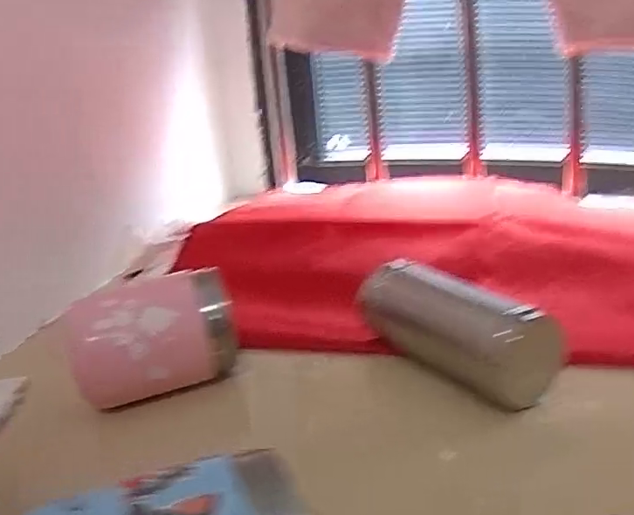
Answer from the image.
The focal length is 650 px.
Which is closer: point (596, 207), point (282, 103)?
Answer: Point (596, 207).
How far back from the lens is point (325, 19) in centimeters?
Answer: About 73.6 cm.
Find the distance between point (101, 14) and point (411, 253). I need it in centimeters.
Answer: About 47.9 cm.
